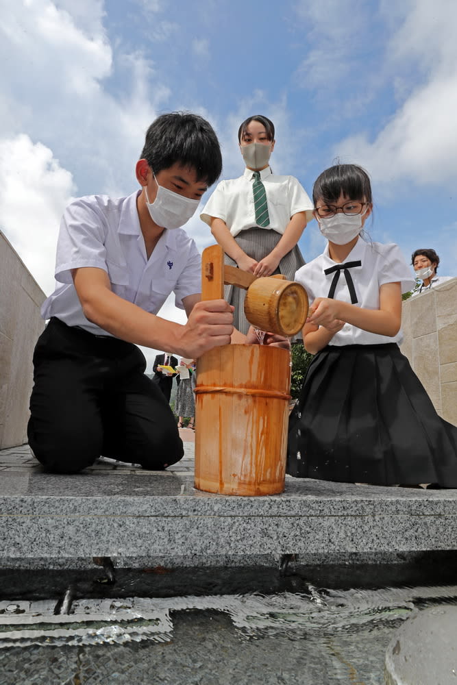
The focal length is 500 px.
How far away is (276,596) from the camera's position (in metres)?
1.57

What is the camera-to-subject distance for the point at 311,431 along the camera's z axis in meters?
2.19

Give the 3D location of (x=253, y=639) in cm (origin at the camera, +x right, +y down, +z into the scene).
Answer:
(6, 77, 129)

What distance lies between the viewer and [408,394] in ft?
7.18

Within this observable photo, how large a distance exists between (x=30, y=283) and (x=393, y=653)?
3.80 meters

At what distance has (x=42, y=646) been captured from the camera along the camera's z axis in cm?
121

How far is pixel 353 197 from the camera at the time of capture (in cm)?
224

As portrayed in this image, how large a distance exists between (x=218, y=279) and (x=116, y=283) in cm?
94

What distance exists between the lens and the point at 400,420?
2100mm

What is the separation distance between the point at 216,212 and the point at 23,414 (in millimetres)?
2530

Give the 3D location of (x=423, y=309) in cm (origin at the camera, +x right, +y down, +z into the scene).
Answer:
(184, -31, 469)

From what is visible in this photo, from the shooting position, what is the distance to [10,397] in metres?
3.79

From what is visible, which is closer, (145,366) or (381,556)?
(381,556)

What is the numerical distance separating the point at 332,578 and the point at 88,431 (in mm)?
1188

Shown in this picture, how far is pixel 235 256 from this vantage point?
3.30 meters

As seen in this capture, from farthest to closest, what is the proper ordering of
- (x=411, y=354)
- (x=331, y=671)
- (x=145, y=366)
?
(x=411, y=354) > (x=145, y=366) > (x=331, y=671)

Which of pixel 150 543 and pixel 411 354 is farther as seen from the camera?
pixel 411 354

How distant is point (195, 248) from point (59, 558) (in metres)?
1.71

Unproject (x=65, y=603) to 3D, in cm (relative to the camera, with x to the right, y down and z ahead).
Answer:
(-47, 76, 144)

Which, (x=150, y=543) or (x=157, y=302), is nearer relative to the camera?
(x=150, y=543)

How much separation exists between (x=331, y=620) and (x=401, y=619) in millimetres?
209

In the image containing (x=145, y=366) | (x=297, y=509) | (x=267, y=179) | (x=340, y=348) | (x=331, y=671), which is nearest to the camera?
(x=331, y=671)

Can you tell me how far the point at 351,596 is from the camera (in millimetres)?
1606
